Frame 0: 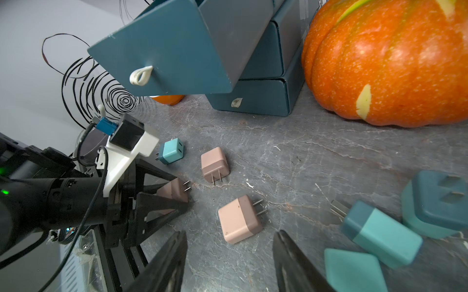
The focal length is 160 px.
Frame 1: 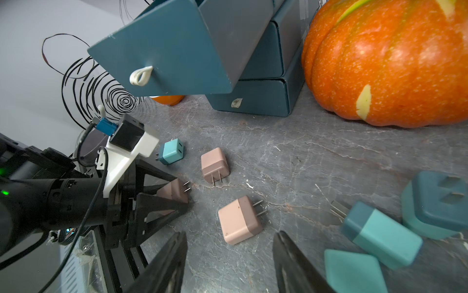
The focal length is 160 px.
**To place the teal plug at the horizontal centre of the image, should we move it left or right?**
left

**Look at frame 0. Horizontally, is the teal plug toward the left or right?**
right

